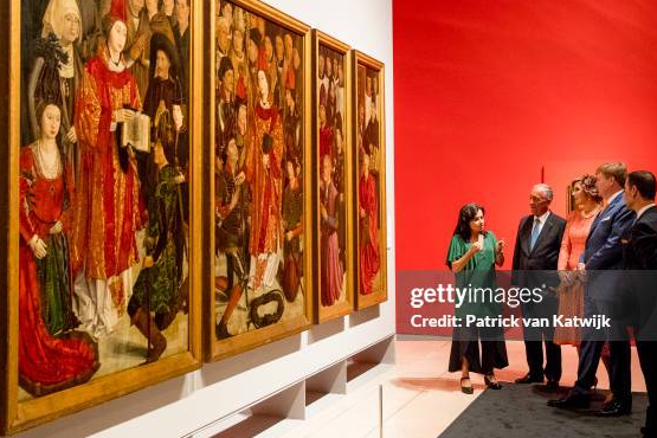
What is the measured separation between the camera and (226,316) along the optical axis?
16.5 feet

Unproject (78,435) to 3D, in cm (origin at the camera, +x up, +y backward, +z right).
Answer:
(-104, -372, -121)

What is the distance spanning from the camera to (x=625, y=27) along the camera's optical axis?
32.8 ft

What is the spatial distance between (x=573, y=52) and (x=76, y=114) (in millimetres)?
8062

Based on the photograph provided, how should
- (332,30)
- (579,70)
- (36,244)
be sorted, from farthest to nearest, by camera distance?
(579,70), (332,30), (36,244)

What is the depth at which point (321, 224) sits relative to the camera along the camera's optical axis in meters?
6.65

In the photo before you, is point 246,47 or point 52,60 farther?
point 246,47

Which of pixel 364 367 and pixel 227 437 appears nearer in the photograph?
pixel 227 437

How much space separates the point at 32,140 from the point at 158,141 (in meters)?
0.98

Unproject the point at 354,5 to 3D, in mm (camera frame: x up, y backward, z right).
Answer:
(2121, -7676, 259)

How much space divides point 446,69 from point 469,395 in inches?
201

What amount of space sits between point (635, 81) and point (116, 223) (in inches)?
316

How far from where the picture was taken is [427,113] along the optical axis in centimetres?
1075

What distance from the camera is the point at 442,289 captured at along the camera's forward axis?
11.0m

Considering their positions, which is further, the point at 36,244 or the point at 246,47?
the point at 246,47

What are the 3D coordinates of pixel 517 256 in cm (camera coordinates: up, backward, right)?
(-37, -772, 190)

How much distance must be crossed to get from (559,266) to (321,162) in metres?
2.72

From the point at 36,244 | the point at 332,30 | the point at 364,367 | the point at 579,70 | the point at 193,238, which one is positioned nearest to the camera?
the point at 36,244

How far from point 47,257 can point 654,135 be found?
27.7ft

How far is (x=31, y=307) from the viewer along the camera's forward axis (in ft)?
11.0

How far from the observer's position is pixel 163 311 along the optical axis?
4.33 m

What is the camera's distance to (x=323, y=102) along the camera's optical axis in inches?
265

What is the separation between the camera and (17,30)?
3273 millimetres
